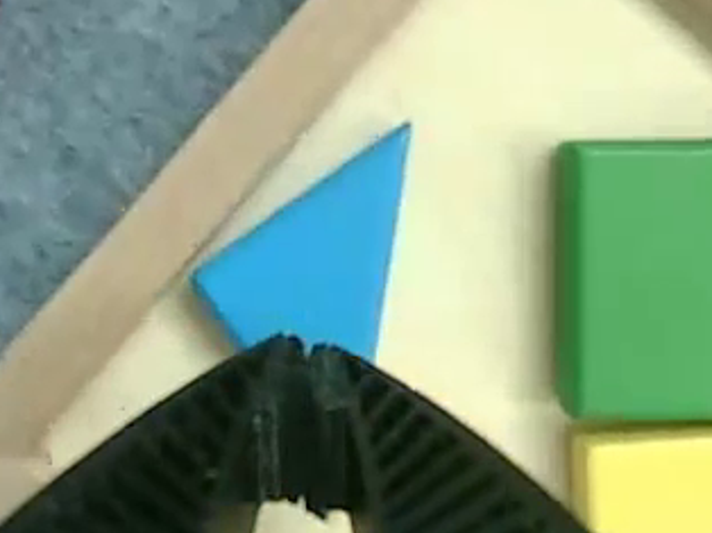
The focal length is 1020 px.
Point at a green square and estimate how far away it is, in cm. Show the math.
Pixel: (697, 248)
Edge pixels: (699, 142), (702, 421)
Apparent span = sqrt((702 - 699)^2 + (421 - 142)^2) = 279 px
Physical span ≈ 3.5 cm
Depth = focal length * physical span / apparent span = 1020 * 3.5 / 279 = 12.8 cm
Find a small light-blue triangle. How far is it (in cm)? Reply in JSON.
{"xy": [304, 275], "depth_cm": 13.2}
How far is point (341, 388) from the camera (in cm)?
11.1
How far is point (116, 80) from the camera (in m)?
0.14
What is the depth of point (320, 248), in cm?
13.2
